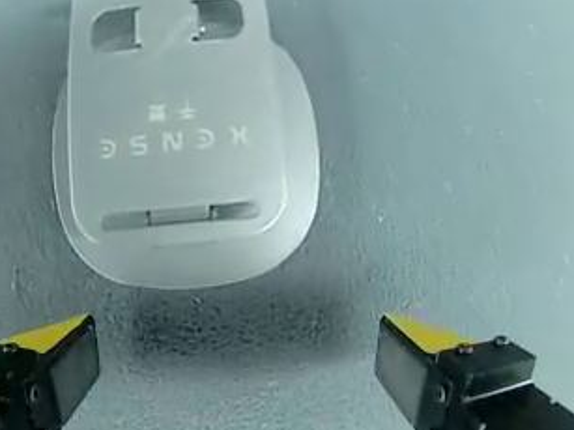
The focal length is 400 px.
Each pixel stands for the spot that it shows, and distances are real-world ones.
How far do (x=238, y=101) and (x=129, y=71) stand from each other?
1.26 inches

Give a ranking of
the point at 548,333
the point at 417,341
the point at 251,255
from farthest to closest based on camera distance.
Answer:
the point at 548,333, the point at 251,255, the point at 417,341

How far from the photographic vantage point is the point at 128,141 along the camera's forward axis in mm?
98

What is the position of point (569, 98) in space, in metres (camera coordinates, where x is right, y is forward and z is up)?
(0.136, 0.146, 0.051)

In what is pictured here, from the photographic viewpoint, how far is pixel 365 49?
130mm

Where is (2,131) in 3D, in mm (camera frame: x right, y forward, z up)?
(-99, 110, 28)

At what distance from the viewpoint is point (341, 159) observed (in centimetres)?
12.9

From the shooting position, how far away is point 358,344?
0.427 feet

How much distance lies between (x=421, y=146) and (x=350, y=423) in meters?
0.103

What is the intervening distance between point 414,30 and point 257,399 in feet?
0.474

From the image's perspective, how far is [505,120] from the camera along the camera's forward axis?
13.9 cm

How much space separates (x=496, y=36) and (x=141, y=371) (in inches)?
7.46

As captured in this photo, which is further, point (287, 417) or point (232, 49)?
point (287, 417)

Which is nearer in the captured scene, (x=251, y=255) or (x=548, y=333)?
(x=251, y=255)

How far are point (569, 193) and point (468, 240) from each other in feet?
0.211

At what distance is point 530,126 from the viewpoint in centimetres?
14.1

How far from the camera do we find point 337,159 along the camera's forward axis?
0.128m

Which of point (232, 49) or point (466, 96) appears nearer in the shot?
point (232, 49)

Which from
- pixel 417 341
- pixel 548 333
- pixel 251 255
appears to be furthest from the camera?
pixel 548 333

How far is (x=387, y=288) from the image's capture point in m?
0.132

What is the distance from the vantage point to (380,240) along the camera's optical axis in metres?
0.131

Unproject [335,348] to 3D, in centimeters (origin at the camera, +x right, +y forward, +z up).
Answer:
(1.7, 12.9, -4.6)

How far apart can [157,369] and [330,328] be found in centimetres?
5.9
